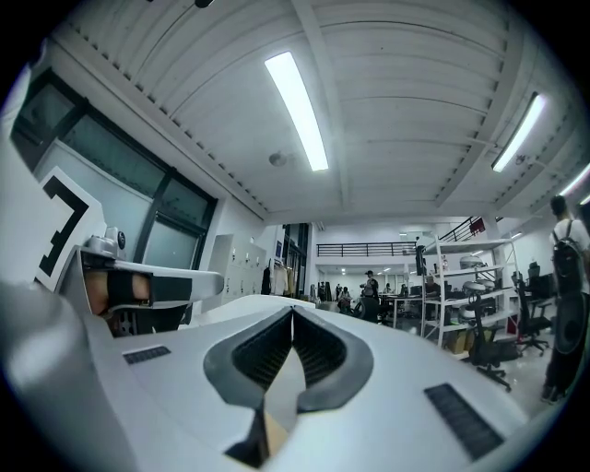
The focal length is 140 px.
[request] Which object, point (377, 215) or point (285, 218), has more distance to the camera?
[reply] point (285, 218)
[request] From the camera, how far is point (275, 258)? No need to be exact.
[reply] 3.7 m
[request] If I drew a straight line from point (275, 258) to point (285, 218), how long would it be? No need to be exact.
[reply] 1.2 m
